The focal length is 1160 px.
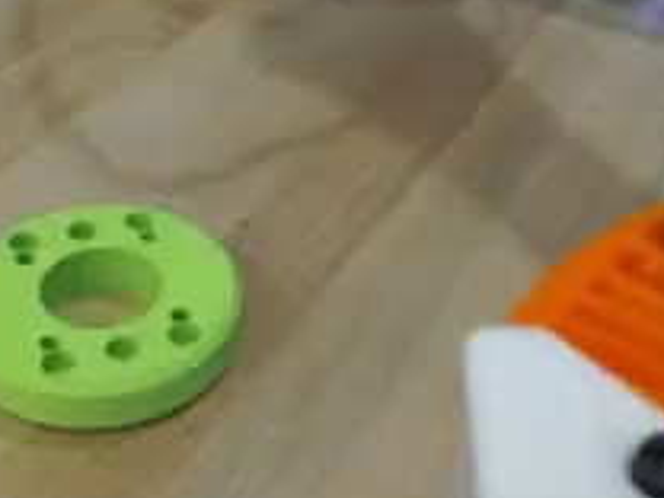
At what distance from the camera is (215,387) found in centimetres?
37.5

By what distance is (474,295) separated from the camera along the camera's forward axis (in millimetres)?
416

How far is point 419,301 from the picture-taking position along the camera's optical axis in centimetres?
41.1

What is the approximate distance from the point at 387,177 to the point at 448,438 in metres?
0.134

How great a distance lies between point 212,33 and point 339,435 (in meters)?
0.241

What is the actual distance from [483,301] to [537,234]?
4.7 centimetres

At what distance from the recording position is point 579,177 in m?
0.473

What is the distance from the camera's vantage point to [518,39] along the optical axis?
1.825 feet

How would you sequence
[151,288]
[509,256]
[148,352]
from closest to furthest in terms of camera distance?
[148,352] → [151,288] → [509,256]

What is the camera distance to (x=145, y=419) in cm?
36.2

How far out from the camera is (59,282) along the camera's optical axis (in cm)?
38.9

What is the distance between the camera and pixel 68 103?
48.7 cm

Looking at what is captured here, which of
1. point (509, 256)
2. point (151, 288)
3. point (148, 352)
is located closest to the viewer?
point (148, 352)

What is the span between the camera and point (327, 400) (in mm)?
374

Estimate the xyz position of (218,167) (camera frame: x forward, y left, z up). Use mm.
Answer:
(462, 44, 32)

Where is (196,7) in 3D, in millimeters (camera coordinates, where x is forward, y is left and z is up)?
(554, 64, 115)

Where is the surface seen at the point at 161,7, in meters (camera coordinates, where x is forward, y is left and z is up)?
(0.551, 0.080, 0.114)

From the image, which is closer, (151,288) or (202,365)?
(202,365)

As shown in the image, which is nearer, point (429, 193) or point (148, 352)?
point (148, 352)

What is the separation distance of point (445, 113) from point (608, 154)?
73 mm

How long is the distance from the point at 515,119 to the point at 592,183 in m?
0.051
